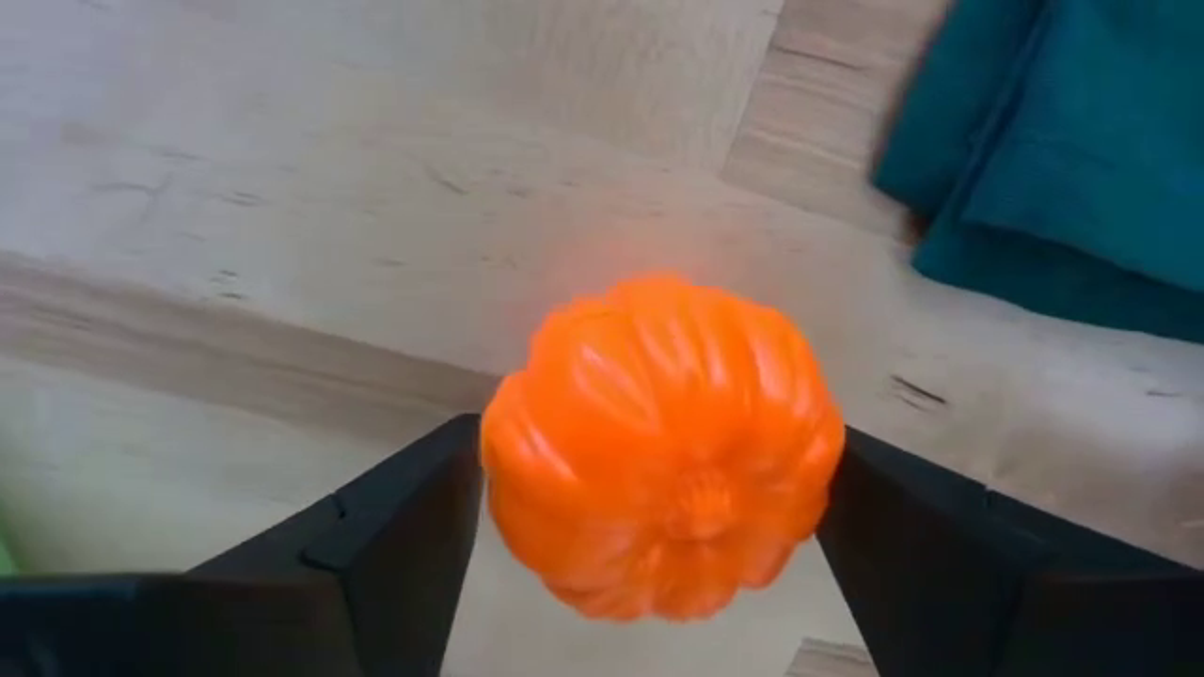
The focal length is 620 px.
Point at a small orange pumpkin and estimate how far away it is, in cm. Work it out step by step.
Position in the image: (659, 448)
Edges: (499, 529), (819, 369)
Size in pixels = √((819 − 499)² + (529 − 369)²) = 358 px
Real size ≈ 4.9 cm
Depth = focal length × real size ÷ size in pixels = 620 × 4.9 ÷ 358 = 8.5 cm
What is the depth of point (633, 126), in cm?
9.9
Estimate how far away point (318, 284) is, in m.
0.10
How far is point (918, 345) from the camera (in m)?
0.12
